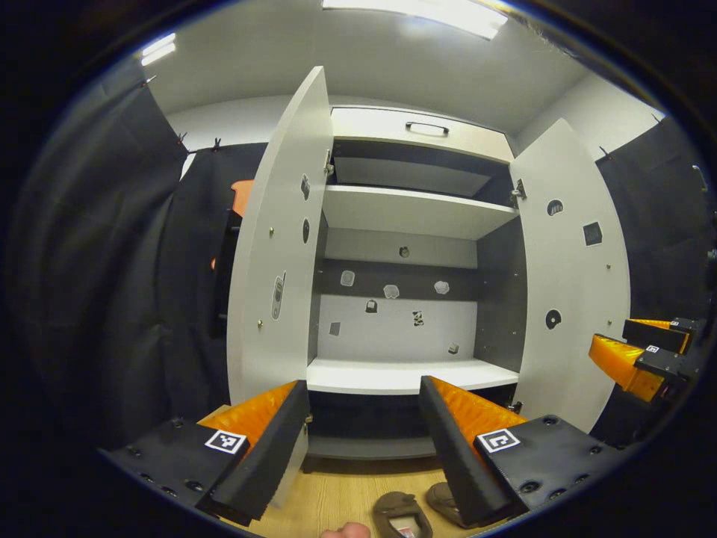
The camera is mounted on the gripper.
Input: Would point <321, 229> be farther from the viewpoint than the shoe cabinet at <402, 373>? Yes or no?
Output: Yes.
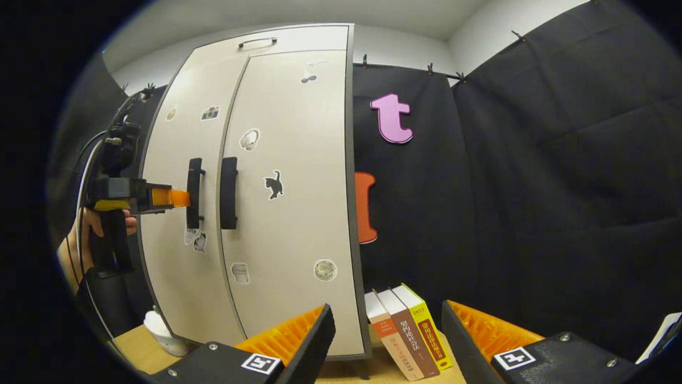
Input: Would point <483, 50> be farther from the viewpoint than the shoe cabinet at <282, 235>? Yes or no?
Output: Yes.
